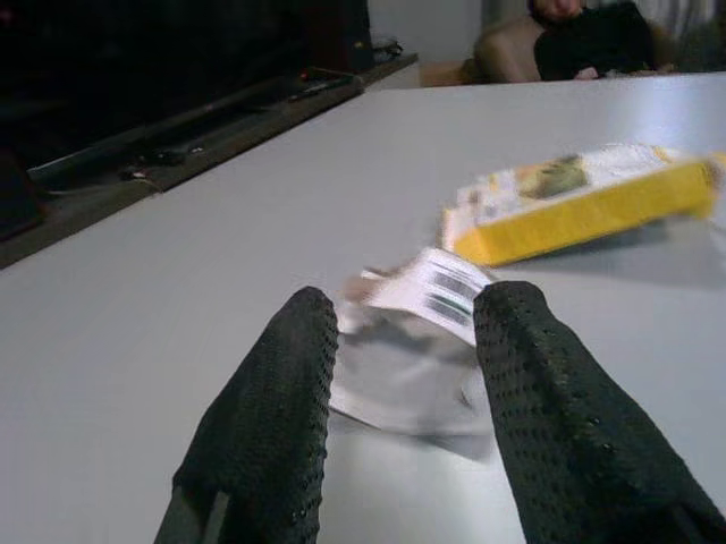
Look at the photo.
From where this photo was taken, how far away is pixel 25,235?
I'd say 86.7 cm.
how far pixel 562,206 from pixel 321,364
It comes to 28.7 cm.
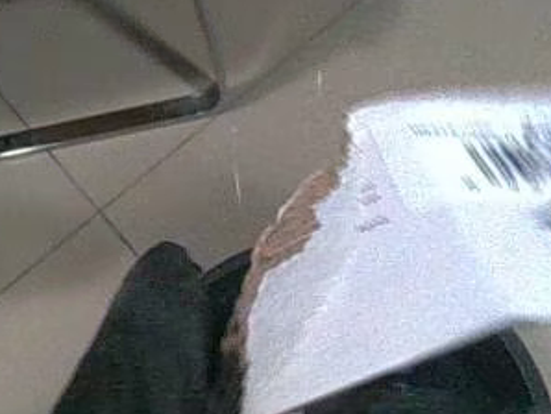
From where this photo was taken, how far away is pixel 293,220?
I'd say 9.1 cm.
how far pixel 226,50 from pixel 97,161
It comes to 18.6 cm.
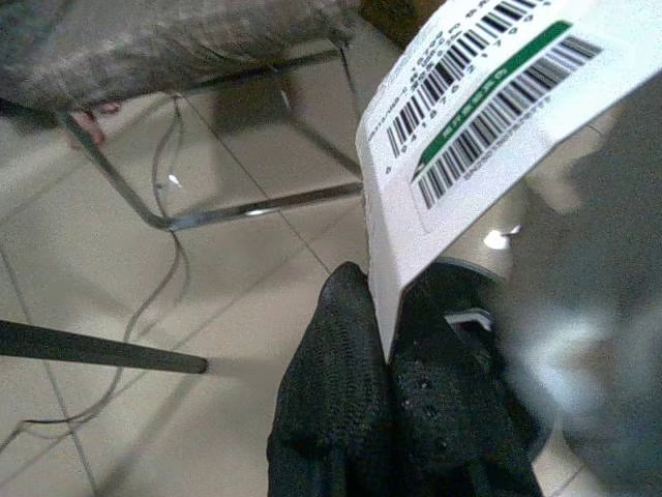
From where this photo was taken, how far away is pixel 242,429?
I'd say 70.6 cm.
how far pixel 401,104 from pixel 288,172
It comes to 78.6 cm.
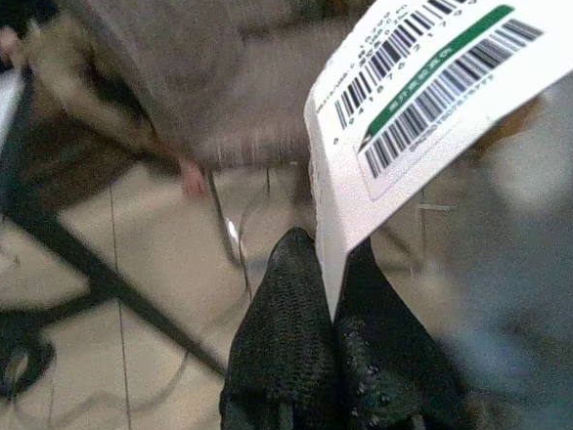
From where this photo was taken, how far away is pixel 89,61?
I'd say 110.9 cm.
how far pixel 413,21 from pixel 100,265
It comes to 44.2 cm.
